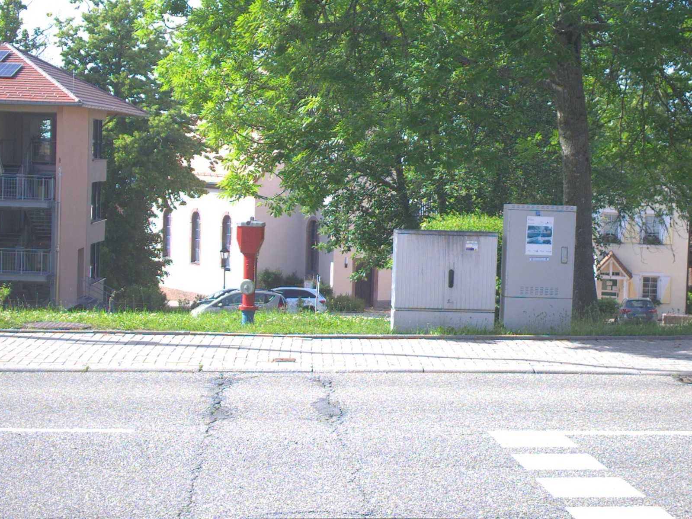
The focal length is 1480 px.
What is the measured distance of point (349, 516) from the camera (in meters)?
7.48

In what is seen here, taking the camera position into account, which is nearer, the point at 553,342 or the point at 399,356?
the point at 399,356

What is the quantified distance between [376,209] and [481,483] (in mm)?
20050

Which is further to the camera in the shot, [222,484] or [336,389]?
[336,389]

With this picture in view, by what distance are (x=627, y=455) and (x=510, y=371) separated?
4.13 meters

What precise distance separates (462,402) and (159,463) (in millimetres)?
3382

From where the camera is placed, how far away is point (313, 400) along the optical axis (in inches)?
459

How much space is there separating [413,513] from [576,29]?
12022 mm

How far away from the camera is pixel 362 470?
8.67 meters

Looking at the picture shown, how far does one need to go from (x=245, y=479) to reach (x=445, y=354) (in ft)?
20.7

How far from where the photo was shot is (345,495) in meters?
7.99

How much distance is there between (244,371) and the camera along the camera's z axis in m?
13.3

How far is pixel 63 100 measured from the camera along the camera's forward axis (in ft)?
204

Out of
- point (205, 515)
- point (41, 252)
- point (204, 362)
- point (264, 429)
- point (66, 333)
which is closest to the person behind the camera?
point (205, 515)

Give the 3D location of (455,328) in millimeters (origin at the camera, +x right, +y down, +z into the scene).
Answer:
(1190, 743, 16048)

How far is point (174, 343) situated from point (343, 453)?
19.4ft

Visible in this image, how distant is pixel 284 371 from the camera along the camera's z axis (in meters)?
13.3

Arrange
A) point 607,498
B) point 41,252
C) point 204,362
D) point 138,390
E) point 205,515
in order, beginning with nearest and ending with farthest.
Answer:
point 205,515
point 607,498
point 138,390
point 204,362
point 41,252

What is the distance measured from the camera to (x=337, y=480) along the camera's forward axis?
8.43 meters

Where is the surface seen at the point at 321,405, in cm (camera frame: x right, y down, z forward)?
(-18, 111, 1135)

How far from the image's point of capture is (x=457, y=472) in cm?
876

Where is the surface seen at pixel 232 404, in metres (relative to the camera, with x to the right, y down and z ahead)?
(-0.87, 1.10, 11.36)

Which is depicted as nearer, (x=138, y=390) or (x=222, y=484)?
(x=222, y=484)
